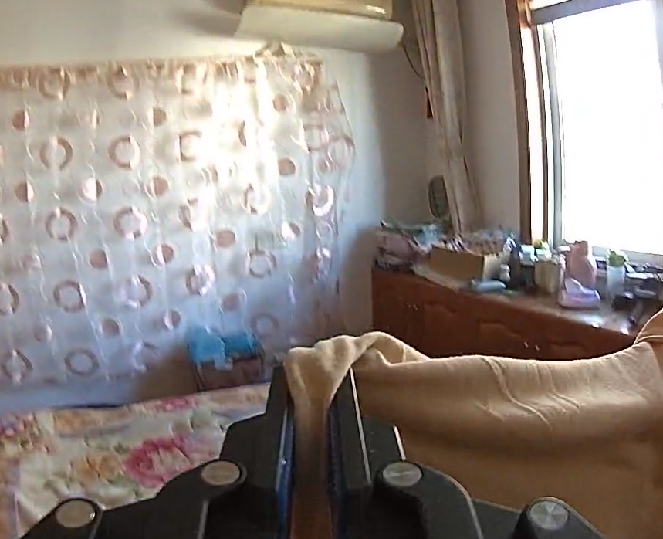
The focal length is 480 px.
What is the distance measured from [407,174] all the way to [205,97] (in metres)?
1.22

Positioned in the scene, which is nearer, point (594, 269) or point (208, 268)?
point (594, 269)

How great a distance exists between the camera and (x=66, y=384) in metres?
1.93

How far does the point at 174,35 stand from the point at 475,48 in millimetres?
1531

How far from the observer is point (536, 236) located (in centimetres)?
218.1

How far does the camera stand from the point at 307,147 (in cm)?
233.9

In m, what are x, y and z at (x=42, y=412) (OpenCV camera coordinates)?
(-0.934, 0.473, 1.291)

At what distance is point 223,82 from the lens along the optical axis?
6.899ft

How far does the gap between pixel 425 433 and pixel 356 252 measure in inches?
96.76

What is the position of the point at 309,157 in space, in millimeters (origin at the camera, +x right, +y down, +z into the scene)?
(-107, -561, 2350)

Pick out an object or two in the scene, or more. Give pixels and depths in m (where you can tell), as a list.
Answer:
- floral bed (105,448): 1.197 m
- beige garment (591,440)

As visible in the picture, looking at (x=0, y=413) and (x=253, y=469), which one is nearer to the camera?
(x=253, y=469)

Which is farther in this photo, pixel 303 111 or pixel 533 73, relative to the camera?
pixel 303 111

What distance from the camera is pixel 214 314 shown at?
224.7 cm

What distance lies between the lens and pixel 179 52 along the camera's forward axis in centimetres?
199.1

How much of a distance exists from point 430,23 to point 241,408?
2.08m

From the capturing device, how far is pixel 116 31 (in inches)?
72.07

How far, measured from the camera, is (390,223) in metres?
2.60
